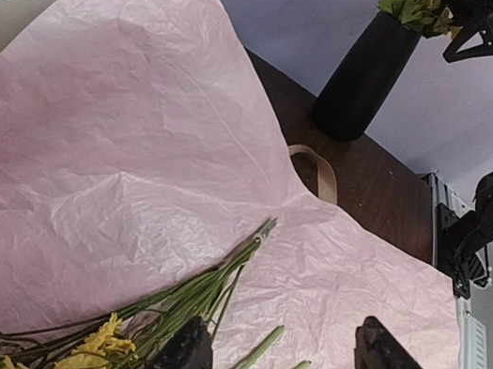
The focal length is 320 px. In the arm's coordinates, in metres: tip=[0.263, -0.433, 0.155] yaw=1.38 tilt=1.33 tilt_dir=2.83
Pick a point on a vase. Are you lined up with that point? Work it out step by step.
Vase: pixel (357, 89)
Where the gripper would land if lowered vertically: below the picture
Gap right in the picture ≈ 0.146 m
Gap up in the picture ≈ 0.395 m
Picture right, in the arm's axes = (cos(yaw), sin(yaw)) = (cos(1.38), sin(1.38)) = (0.190, 0.982)
Picture up, in the arm's axes = (-sin(yaw), cos(yaw)) = (-0.982, 0.190)
Move = gap right × picture right + gap up × picture up = 0.146 × (0.190, 0.982) + 0.395 × (-0.982, 0.190) = (-0.360, 0.218) m
Goal = tip + move = (0.263, -0.433) + (-0.360, 0.218) = (-0.097, -0.215) m
Length of the move = √((-0.360)² + 0.218²) = 0.421 m
Lined up (within 0.02 m)? 0.421 ≥ 0.02, so no
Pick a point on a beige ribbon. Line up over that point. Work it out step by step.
Beige ribbon: pixel (325, 174)
Where the gripper would land if lowered vertically: below the picture
Gap right in the picture ≈ 0.127 m
Gap up in the picture ≈ 0.278 m
Picture right, in the arm's axes = (cos(yaw), sin(yaw)) = (cos(1.38), sin(1.38)) = (0.190, 0.982)
Picture up, in the arm's axes = (-sin(yaw), cos(yaw)) = (-0.982, 0.190)
Move = gap right × picture right + gap up × picture up = 0.127 × (0.190, 0.982) + 0.278 × (-0.982, 0.190) = (-0.249, 0.178) m
Goal = tip + move = (0.263, -0.433) + (-0.249, 0.178) = (0.014, -0.255) m
Length of the move = √((-0.249)² + 0.178²) = 0.306 m
Already lined up (within 0.02 m)? 0.306 ≥ 0.02, so no
